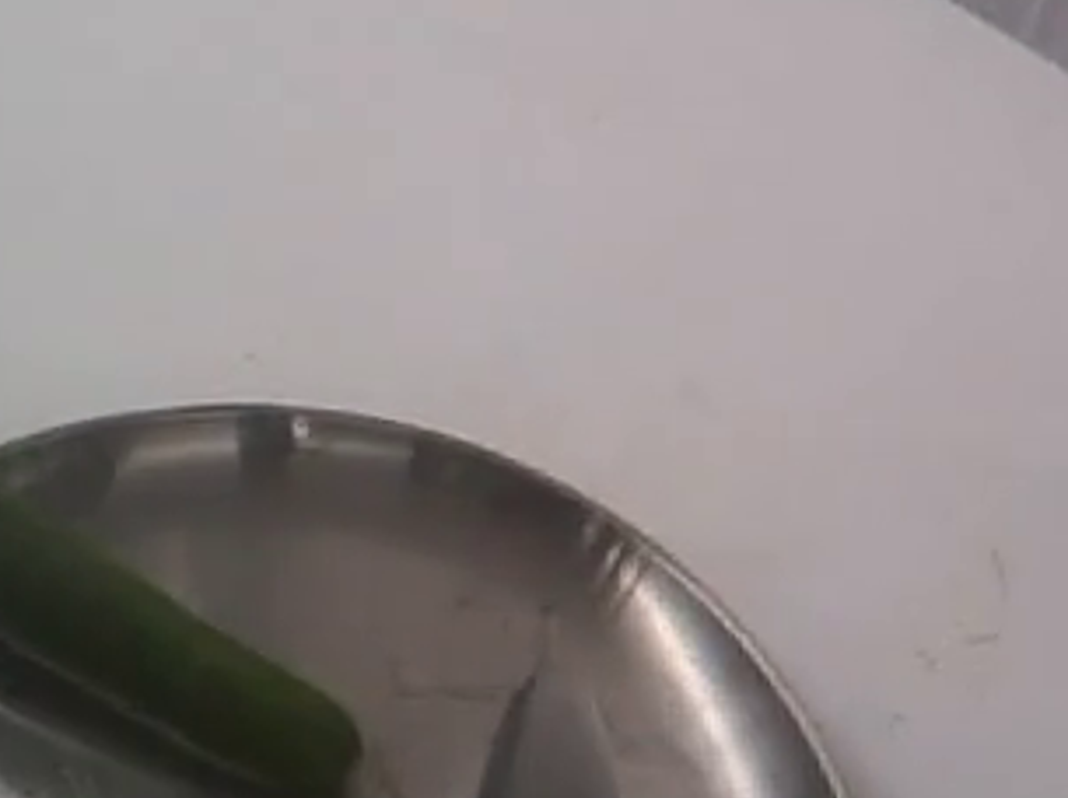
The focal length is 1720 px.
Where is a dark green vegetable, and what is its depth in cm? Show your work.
Location: (29, 579)
Opposite edges: (2, 640), (76, 534)
Apparent size = sqrt((76 - 2)^2 + (640 - 534)^2) = 129 px
Physical size: about 2.7 cm
Depth = focal length * physical size / apparent size = 1720 * 2.7 / 129 = 36.0 cm
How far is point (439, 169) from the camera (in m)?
0.52
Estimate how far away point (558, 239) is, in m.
0.51
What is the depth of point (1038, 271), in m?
0.53
